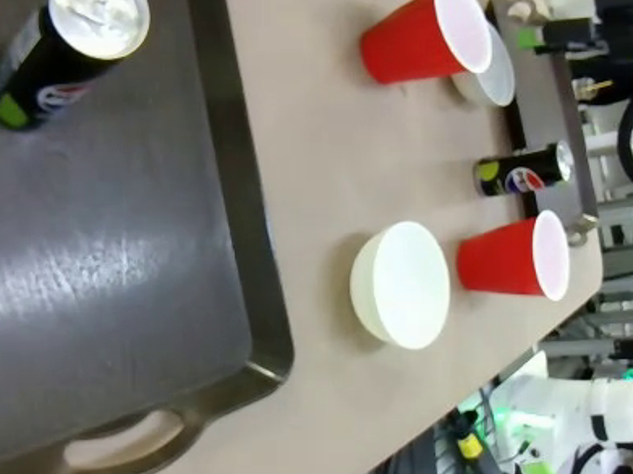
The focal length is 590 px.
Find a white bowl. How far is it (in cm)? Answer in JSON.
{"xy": [399, 274], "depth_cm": 54.1}
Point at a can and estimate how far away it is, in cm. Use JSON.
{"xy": [93, 20], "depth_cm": 23.8}
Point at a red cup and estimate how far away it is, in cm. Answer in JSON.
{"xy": [434, 36], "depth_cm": 52.9}
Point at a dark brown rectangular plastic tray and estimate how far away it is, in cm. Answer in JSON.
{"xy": [67, 279], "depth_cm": 35.6}
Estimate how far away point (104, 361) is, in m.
0.371
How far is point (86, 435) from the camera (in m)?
0.355
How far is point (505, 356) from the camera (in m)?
0.788
